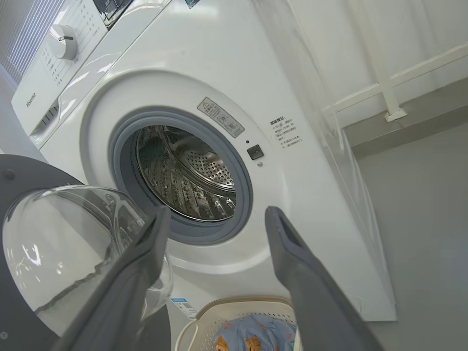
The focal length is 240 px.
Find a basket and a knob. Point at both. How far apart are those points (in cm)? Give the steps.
Basket: at (226, 310), depth ≈ 60.5 cm
Knob: at (61, 36), depth ≈ 38.1 cm
Gap across the image ≈ 62.4 cm
Depth gap = 60.5 − 38.1 = 22.4 cm
Straight-line distance = √(gap across the image² + depth gap²) = √(62.4² + 22.4²) = 66.3 cm
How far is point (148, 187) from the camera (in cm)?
61.3
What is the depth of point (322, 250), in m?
0.424
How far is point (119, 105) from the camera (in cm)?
42.9
